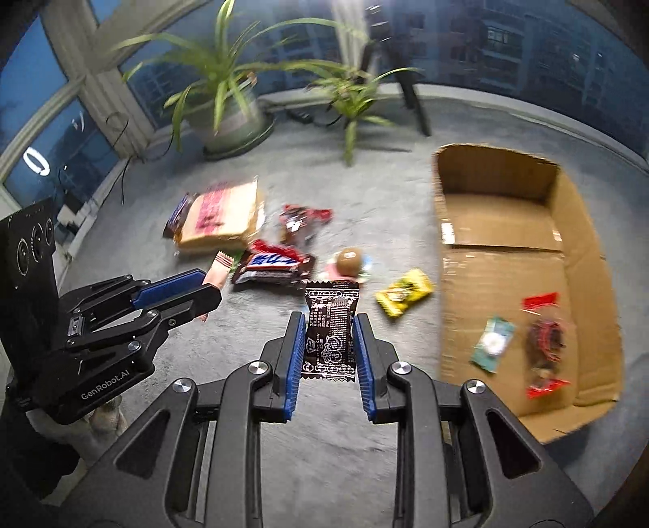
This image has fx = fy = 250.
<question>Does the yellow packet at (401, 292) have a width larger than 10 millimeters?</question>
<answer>yes</answer>
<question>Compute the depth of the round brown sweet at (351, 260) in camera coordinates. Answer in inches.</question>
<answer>8.9 inches</answer>
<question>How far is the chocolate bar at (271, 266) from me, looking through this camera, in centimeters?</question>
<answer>23.3 centimeters</answer>
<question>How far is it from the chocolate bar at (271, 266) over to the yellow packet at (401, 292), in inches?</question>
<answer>4.8 inches</answer>
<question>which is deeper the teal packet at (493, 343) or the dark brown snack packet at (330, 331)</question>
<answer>the teal packet</answer>
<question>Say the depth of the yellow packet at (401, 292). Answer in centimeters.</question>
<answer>20.8 centimeters</answer>
